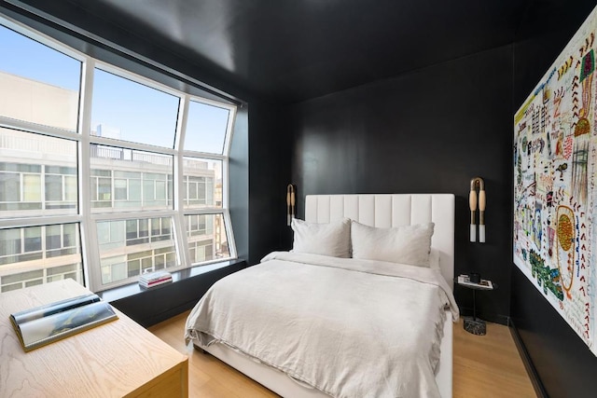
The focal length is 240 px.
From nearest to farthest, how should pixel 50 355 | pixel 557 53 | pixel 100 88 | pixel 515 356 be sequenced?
pixel 50 355, pixel 557 53, pixel 515 356, pixel 100 88

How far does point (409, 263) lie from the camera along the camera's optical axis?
226 centimetres

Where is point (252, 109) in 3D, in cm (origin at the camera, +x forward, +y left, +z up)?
(355, 68, 132)

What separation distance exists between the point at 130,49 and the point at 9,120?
109 centimetres

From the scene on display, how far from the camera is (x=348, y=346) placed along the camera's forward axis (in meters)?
1.27

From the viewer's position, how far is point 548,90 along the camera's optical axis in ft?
4.67

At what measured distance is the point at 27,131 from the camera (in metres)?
2.04

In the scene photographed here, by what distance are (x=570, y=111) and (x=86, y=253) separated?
369cm

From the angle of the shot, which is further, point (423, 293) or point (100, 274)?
point (100, 274)

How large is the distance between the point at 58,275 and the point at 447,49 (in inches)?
172

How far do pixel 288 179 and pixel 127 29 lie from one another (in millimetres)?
2576

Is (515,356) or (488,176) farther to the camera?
(488,176)

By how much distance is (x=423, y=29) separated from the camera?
2.16 meters

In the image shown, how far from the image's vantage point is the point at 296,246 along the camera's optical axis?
9.57ft

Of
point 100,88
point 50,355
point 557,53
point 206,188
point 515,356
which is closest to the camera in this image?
point 50,355

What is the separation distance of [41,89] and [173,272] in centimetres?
219

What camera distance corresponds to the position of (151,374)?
2.69ft

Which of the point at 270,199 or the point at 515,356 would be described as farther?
the point at 270,199

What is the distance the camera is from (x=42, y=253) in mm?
2127

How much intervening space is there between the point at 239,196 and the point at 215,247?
2.71 ft

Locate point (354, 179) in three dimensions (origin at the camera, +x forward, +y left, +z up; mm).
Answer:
(3350, -771, 272)

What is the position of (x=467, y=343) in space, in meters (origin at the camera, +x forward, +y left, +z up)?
(2.14, -1.51, -1.29)

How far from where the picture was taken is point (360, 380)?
1190mm
